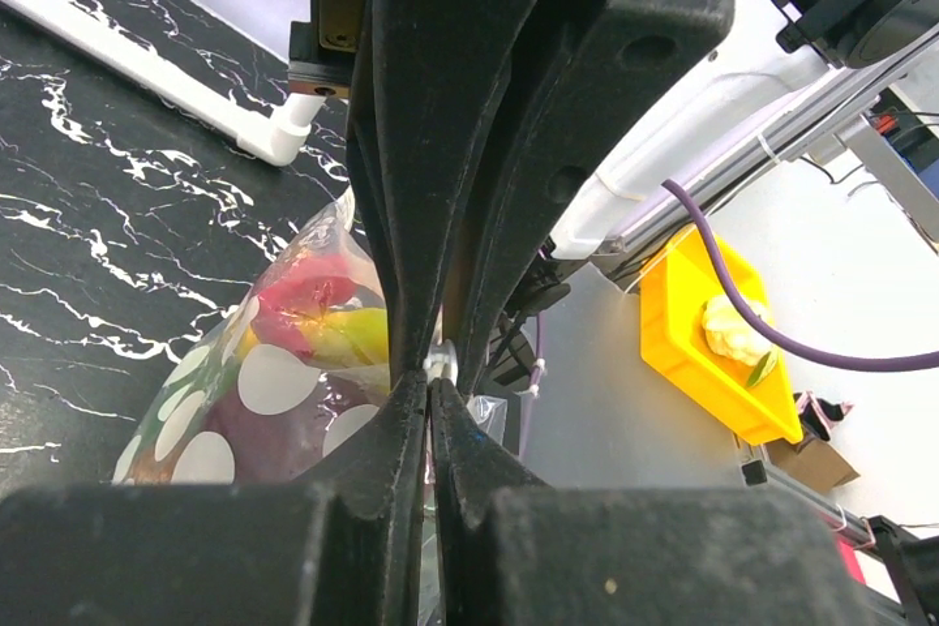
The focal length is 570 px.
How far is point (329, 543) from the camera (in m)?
0.039
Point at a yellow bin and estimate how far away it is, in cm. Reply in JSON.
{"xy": [755, 411], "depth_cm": 71.6}
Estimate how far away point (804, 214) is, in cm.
244.9
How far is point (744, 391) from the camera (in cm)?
70.1
